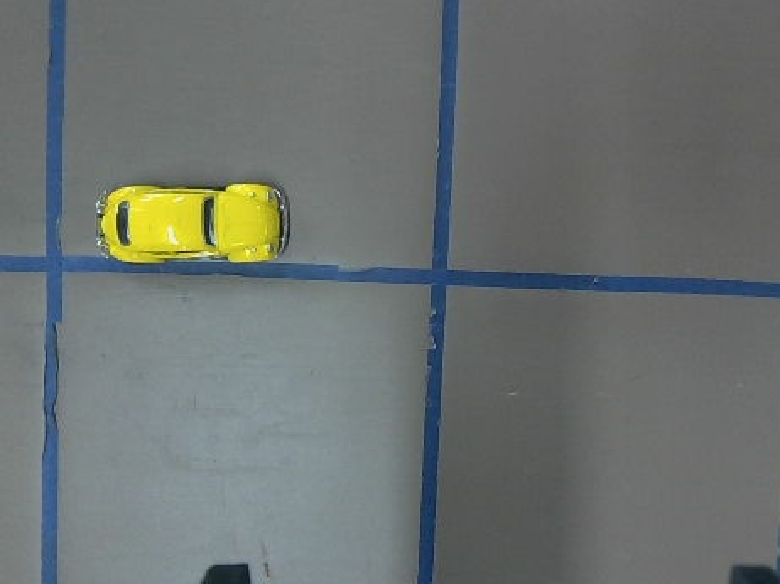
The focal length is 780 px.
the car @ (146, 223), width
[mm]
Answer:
42 millimeters
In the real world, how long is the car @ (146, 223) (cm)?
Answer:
11.1 centimeters
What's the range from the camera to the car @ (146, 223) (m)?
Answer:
0.453 meters
